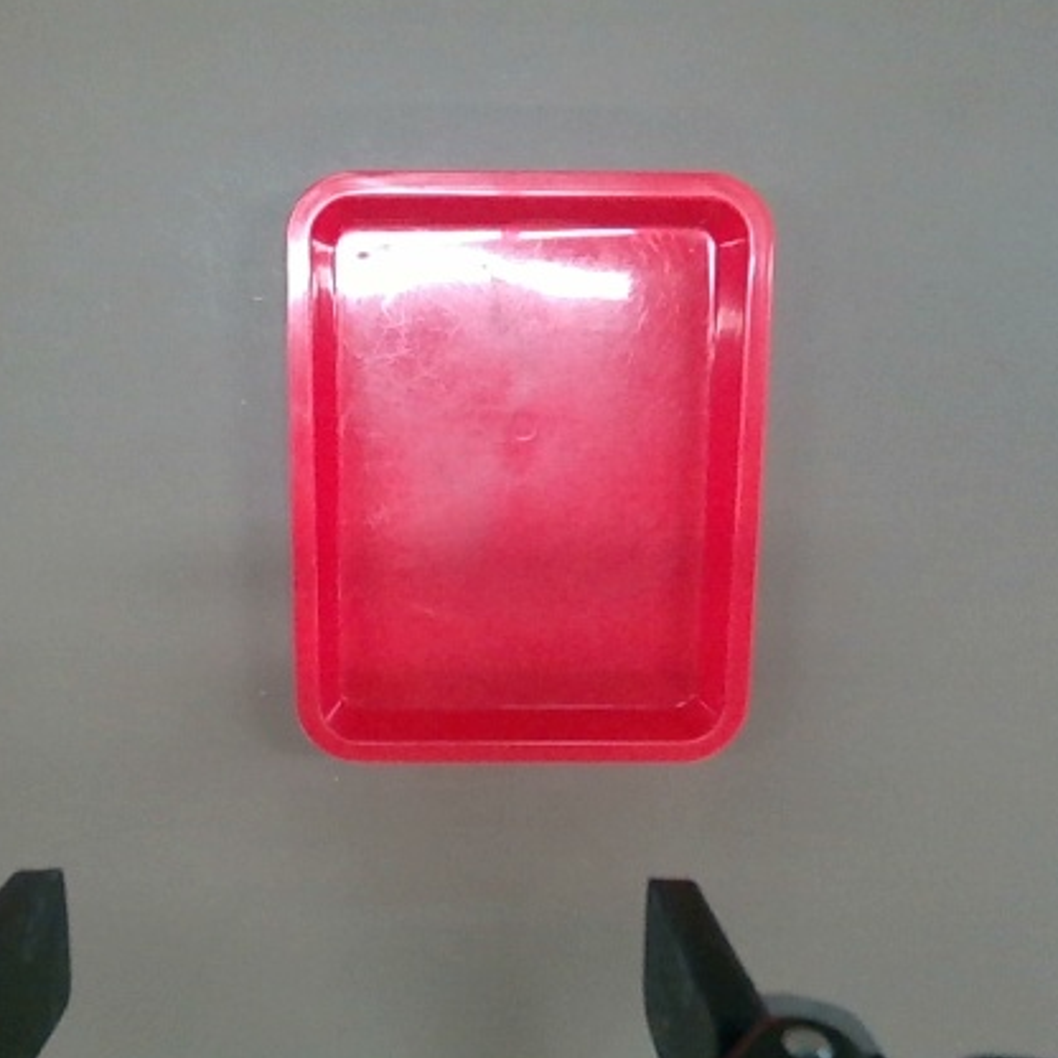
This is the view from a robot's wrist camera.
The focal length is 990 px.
Width-wise, the red tray comes in at 26.7 cm.
The camera depth at the red tray is 58.5 cm.
